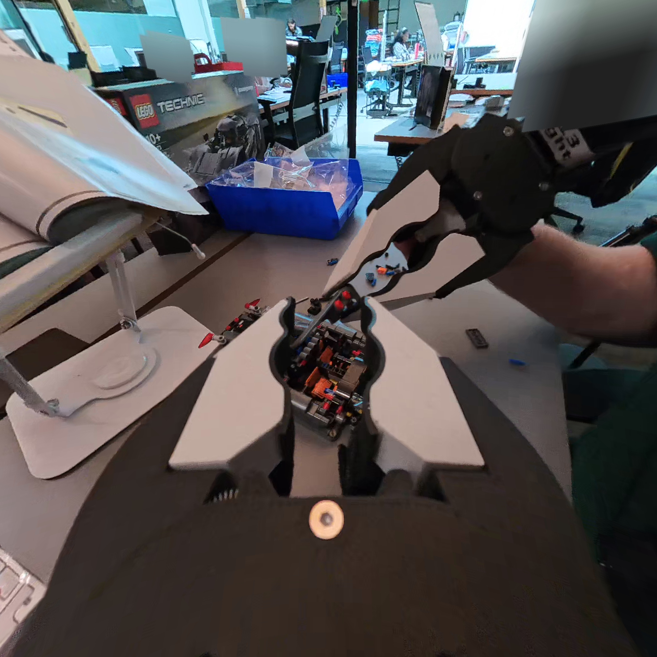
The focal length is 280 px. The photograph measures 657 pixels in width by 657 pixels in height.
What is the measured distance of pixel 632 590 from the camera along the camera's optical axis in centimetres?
18.8

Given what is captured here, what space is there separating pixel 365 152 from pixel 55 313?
157.64 inches

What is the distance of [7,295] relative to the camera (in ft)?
0.65

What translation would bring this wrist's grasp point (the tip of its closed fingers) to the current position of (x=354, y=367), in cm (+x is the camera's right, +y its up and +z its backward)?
(2.8, -5.8, -14.6)

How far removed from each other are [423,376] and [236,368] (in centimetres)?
5.9

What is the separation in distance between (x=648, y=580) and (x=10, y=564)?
479 millimetres

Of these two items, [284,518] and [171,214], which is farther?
[171,214]

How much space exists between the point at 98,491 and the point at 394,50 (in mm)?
6825

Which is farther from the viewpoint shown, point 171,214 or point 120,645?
point 171,214

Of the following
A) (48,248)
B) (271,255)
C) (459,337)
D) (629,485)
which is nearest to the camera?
(629,485)

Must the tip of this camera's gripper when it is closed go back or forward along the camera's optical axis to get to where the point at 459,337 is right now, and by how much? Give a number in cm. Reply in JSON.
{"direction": "forward", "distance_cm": 22.4}

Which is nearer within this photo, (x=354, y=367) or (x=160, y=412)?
(x=160, y=412)

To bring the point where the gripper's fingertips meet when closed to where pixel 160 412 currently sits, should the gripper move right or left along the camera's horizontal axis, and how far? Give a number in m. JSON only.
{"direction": "left", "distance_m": 0.045}

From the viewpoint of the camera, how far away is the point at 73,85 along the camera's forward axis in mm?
348

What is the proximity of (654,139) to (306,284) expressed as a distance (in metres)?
2.02

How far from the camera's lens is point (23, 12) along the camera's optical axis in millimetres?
3971

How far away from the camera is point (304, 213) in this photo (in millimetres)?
550

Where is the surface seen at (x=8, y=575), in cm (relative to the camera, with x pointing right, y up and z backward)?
(-25.9, -20.0, -22.3)

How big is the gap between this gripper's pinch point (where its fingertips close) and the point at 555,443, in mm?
283

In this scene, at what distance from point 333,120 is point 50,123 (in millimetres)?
4162

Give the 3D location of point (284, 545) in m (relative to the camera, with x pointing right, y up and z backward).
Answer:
(-0.007, -0.036, -0.046)

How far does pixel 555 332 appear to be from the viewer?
0.37 metres

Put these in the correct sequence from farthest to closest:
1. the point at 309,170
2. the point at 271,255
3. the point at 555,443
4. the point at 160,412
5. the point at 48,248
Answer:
the point at 309,170, the point at 271,255, the point at 555,443, the point at 48,248, the point at 160,412

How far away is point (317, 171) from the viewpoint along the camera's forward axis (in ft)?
2.14

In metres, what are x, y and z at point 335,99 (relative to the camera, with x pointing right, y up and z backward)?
(0.083, 2.600, -3.123)

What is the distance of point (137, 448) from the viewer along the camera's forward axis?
0.213ft

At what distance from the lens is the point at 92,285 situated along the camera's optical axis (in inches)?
20.32
